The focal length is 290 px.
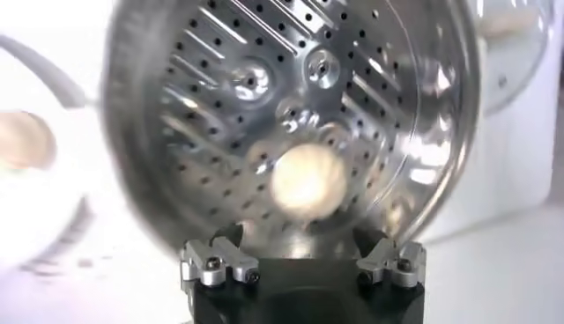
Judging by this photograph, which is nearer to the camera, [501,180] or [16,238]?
[16,238]

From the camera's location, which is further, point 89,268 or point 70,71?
point 89,268

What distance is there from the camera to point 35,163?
1.286 ft

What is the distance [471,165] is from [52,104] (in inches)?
28.04

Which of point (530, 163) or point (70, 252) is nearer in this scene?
point (70, 252)

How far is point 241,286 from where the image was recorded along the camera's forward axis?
0.14 m

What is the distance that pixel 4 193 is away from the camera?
39.1 cm

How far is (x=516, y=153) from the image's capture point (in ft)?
1.96

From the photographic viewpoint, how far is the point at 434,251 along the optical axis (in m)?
0.59

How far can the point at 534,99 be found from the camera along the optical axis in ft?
1.89

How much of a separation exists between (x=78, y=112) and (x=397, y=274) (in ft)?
1.42

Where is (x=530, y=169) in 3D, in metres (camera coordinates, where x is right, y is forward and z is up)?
(0.524, 0.610, -0.013)

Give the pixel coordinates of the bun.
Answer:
(307, 178)

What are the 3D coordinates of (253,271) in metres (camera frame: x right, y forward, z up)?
(-0.016, 0.144, -0.054)

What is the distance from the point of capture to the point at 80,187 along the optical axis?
410 millimetres

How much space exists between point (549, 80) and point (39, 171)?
35.70 inches

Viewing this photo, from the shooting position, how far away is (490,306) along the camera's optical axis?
630 mm

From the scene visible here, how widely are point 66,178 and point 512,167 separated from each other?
2.660ft
